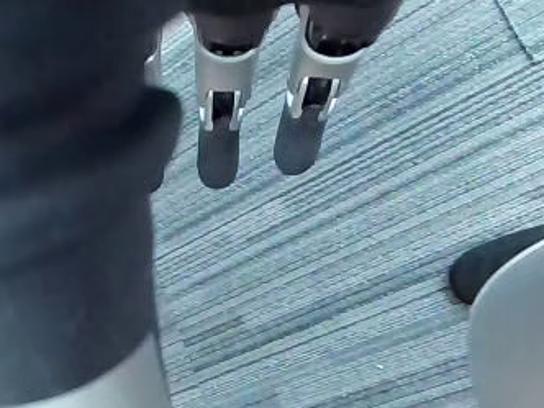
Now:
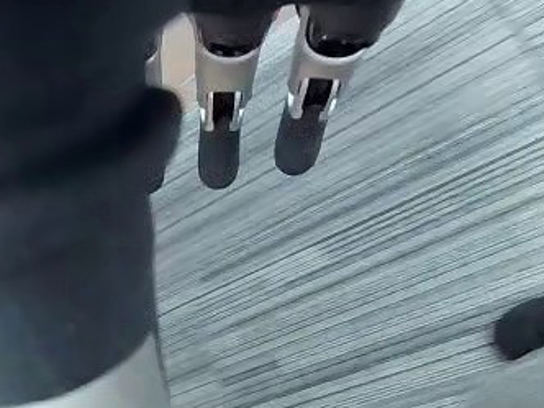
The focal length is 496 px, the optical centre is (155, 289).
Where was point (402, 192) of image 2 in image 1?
[361, 140]
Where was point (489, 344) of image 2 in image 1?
[443, 289]
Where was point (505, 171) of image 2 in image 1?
[463, 116]
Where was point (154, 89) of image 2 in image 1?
on the gripper
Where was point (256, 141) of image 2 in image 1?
hidden
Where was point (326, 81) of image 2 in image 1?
on the gripper
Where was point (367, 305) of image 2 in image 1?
[328, 257]
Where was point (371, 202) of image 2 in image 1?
[331, 151]
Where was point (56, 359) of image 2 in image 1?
on the gripper
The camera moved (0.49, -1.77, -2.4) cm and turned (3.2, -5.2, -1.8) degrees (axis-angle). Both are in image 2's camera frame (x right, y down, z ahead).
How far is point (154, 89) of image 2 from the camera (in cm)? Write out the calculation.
Same point in image 1: it moves with the camera, so can't triangulate
Estimated depth ≈ 6.0 cm
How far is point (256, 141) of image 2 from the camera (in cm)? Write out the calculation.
Same point in image 1: hidden, so can't triangulate
Estimated depth ≈ 66.5 cm
